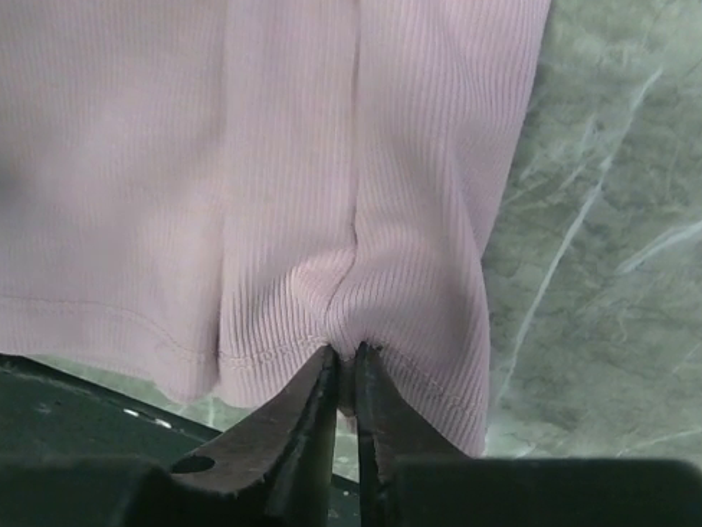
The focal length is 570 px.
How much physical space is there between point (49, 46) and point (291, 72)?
2.32 inches

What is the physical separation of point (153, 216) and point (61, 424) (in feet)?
0.308

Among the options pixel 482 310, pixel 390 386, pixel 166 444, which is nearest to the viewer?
pixel 390 386

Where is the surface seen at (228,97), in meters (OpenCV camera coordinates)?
(-0.028, -0.038, 0.131)

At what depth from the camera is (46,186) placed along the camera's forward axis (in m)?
0.149

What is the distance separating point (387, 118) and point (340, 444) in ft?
0.353

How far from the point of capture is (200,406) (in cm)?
18.3

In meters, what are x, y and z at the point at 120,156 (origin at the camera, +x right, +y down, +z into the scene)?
(-0.057, -0.026, 0.142)

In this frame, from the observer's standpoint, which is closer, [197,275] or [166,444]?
[197,275]

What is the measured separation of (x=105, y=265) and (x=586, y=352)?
13.5 centimetres

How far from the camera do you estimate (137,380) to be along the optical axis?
182 mm

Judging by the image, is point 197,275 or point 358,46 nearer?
point 358,46

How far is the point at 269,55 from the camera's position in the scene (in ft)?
0.411

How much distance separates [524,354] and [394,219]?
0.198ft

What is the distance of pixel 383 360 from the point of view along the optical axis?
0.136 meters

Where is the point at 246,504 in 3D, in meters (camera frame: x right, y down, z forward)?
(-0.012, 0.027, 0.062)

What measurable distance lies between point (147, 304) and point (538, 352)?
11.0 cm

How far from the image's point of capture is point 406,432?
0.290ft

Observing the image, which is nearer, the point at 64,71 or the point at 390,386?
the point at 390,386

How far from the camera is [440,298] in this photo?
134mm

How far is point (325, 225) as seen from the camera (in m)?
0.136

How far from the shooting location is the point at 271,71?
0.415 ft

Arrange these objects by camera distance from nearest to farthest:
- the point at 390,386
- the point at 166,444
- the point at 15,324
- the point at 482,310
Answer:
the point at 390,386, the point at 482,310, the point at 15,324, the point at 166,444
